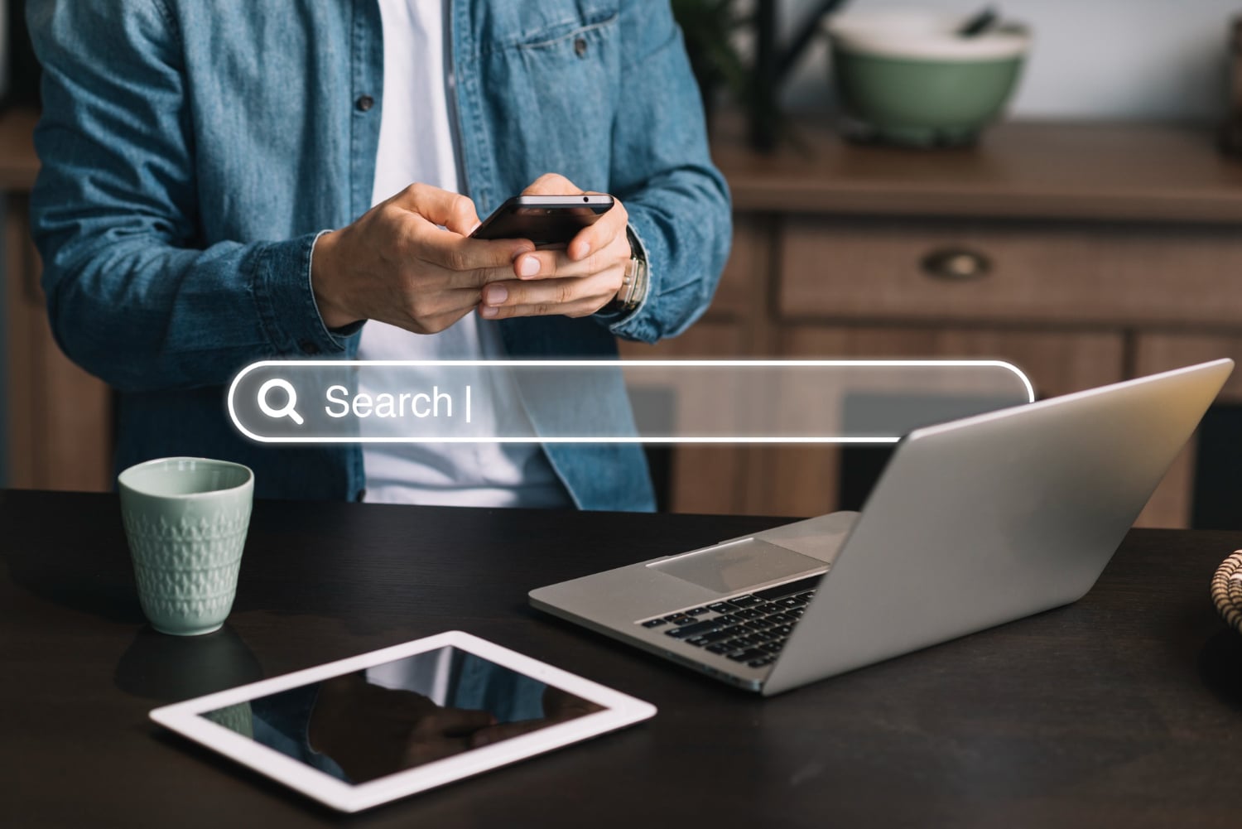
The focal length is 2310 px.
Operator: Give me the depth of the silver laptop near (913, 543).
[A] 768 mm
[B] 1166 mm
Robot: [B]
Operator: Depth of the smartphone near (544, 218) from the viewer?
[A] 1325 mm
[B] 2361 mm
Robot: [A]
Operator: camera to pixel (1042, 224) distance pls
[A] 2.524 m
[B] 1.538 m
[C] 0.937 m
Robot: [A]
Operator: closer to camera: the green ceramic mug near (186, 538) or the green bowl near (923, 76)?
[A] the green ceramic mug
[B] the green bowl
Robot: [A]
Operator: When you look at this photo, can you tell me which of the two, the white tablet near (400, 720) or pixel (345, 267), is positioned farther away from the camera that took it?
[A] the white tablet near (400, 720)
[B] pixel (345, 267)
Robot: [B]
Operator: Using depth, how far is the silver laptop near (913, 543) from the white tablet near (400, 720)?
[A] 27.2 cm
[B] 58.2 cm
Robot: [A]
